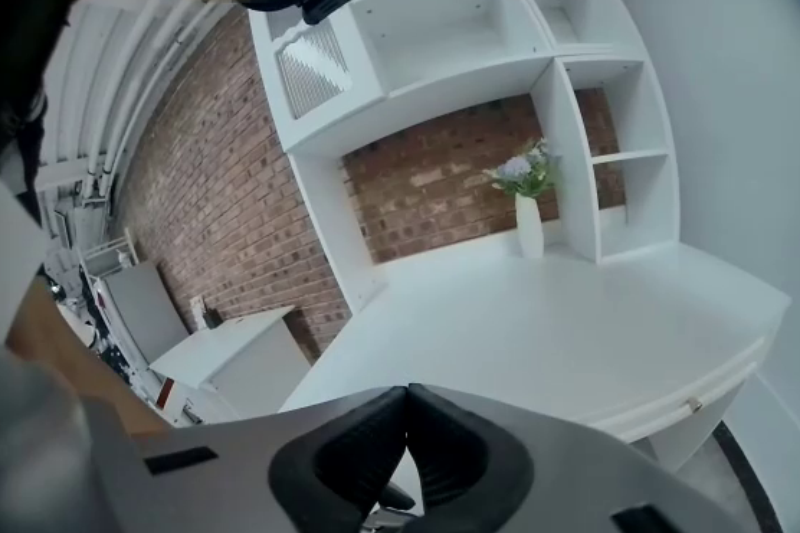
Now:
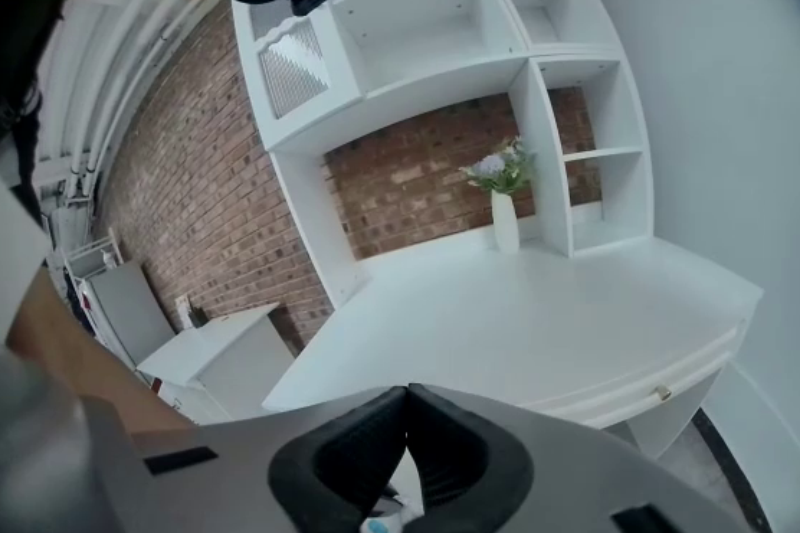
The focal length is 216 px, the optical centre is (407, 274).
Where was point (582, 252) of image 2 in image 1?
[609, 259]
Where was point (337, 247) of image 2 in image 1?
[355, 250]
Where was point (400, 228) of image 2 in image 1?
[420, 232]
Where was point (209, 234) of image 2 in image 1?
[225, 236]
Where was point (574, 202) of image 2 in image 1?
[601, 206]
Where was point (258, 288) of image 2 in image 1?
[273, 291]
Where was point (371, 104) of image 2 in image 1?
[391, 105]
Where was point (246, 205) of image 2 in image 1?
[263, 207]
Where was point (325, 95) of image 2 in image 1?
[344, 96]
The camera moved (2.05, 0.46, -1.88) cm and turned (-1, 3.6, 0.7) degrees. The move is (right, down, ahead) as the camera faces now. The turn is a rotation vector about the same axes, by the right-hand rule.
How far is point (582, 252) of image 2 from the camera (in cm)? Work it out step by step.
Same point in image 1: (609, 259)
Lens distortion: too large to triangulate
Depth: about 48.0 cm
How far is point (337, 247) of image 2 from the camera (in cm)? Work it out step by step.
Same point in image 1: (355, 250)
Lens distortion: small
With the camera's turn undone = (355, 250) rotated by (1, -3.6, -0.7) degrees = (340, 246)
Shift in x = 340 - 337 = 3 px, too small to triangulate
Depth: about 72.4 cm
